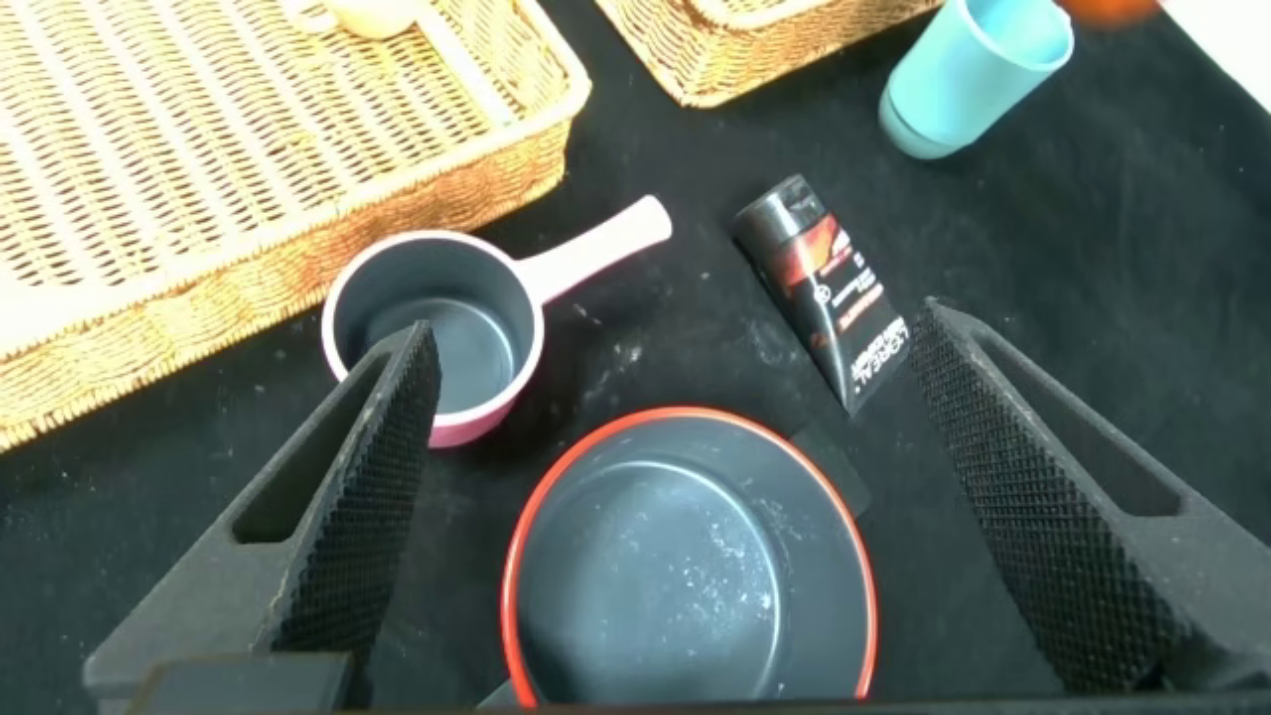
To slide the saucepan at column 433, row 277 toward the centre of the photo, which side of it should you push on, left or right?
Left
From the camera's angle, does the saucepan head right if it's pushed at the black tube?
Yes
